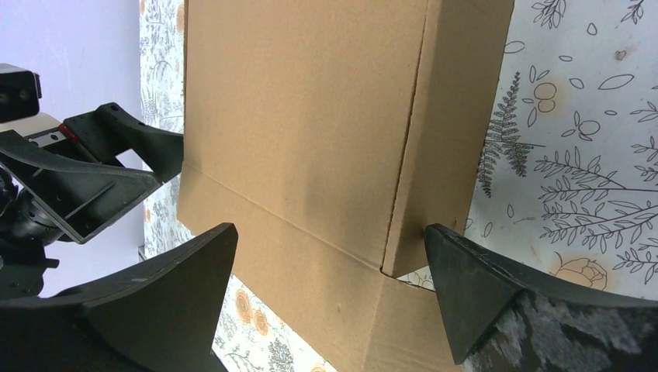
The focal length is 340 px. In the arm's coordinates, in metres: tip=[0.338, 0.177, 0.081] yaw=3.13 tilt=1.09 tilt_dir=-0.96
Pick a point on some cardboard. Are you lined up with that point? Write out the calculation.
Cardboard: at (341, 87)
Going straight down, the gripper lands at: (348, 227)
Error right in the picture ≈ -0.003 m
Error up in the picture ≈ 0.065 m
Picture right, in the arm's axes = (cos(yaw), sin(yaw)) = (cos(3.13), sin(3.13)) = (-1.000, 0.012)
Picture up, in the arm's axes = (-sin(yaw), cos(yaw)) = (-0.012, -1.000)
Move = error right × picture right + error up × picture up = -0.003 × (-1.000, 0.012) + 0.065 × (-0.012, -1.000) = (0.002, -0.065) m
Goal = tip + move = (0.338, 0.177) + (0.002, -0.065) = (0.340, 0.112) m
Distance to move = √(0.002² + (-0.065)²) = 0.065 m
Lined up (within 0.02 m)? 0.065 ≥ 0.02, so no
